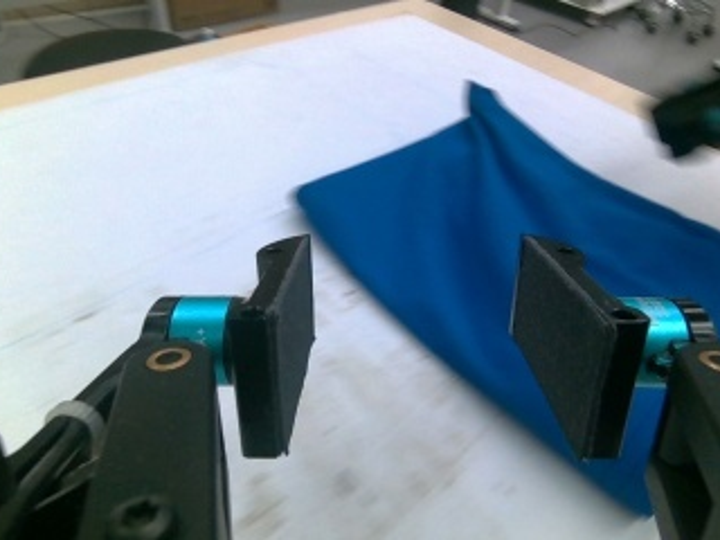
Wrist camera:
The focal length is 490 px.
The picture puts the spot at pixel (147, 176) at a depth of 0.30 m.
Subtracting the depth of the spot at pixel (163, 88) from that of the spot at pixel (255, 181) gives -0.07 m.
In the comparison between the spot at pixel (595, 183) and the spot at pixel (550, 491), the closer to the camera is the spot at pixel (550, 491).
